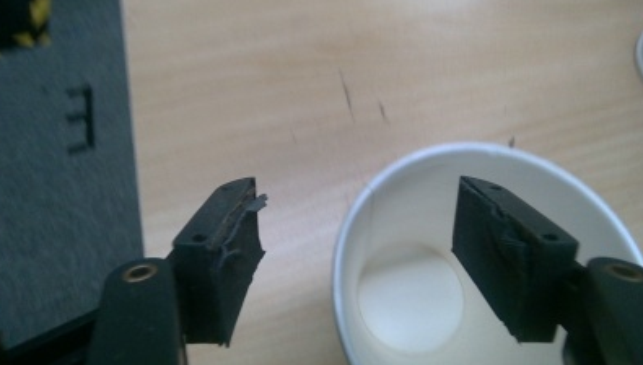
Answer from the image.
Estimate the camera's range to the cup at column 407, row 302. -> About 8.0 inches from the camera.
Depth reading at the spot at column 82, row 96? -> Roughly 43.5 inches.
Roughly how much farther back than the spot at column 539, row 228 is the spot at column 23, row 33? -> Estimated 44.1 inches.
